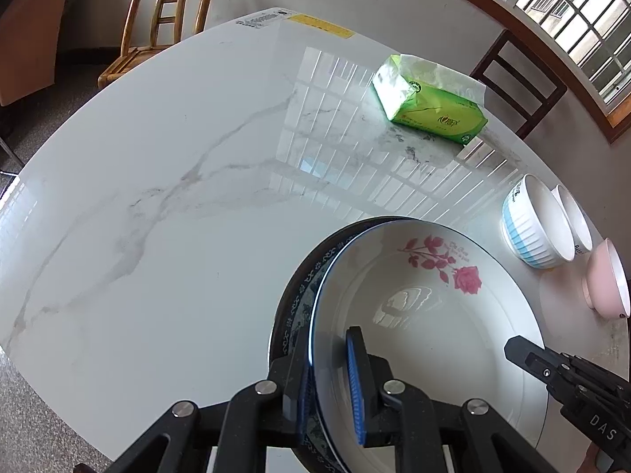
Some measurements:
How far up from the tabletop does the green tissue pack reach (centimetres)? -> 7.7 cm
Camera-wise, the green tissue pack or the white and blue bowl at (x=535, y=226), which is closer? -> the white and blue bowl
